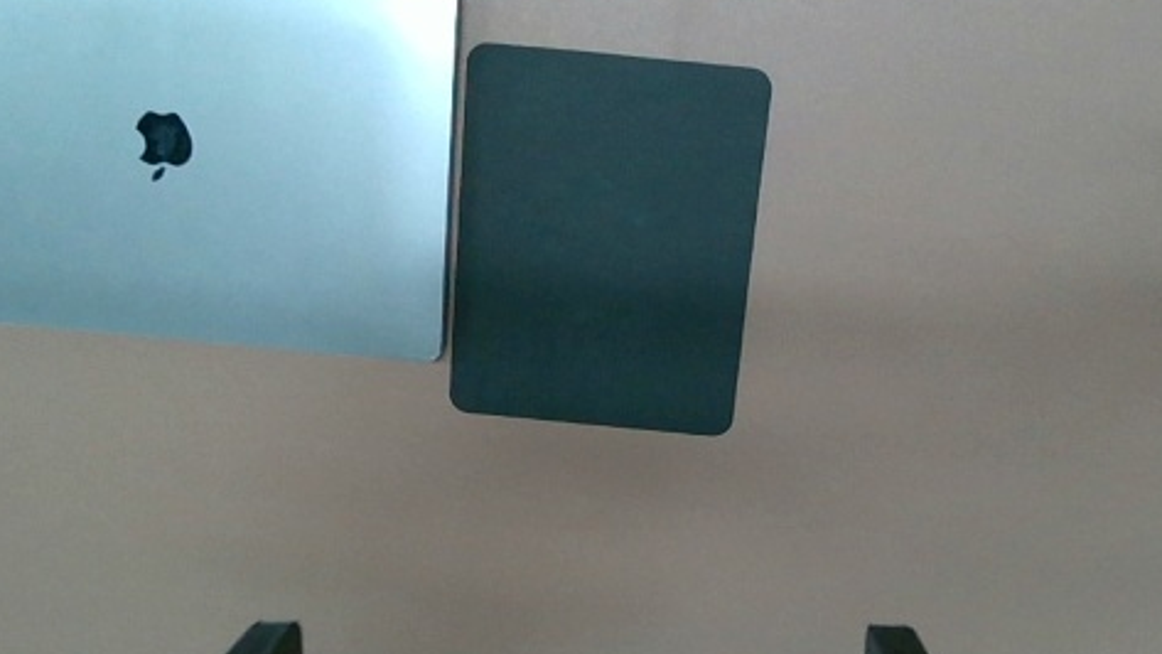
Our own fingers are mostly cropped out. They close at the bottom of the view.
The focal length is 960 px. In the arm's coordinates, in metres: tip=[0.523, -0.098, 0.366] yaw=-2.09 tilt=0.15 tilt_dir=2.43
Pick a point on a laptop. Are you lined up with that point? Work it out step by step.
Laptop: pixel (155, 141)
Going straight down, the gripper lands at: (646, 242)
Offset right in the picture ≈ -0.260 m
Offset up in the picture ≈ 0.061 m
Picture right, in the arm's axes = (cos(yaw), sin(yaw)) = (cos(-2.09), sin(-2.09)) = (-0.496, -0.868)
Picture up, in the arm's axes = (-sin(yaw), cos(yaw)) = (0.868, -0.496)
Move = offset right × picture right + offset up × picture up = -0.260 × (-0.496, -0.868) + 0.061 × (0.868, -0.496) = (0.182, 0.195) m
Goal = tip + move = (0.523, -0.098) + (0.182, 0.195) = (0.705, 0.097) m
Length of the move = √(0.182² + 0.195²) = 0.267 m
Lined up (within 0.02 m)? 0.267 ≥ 0.02, so no
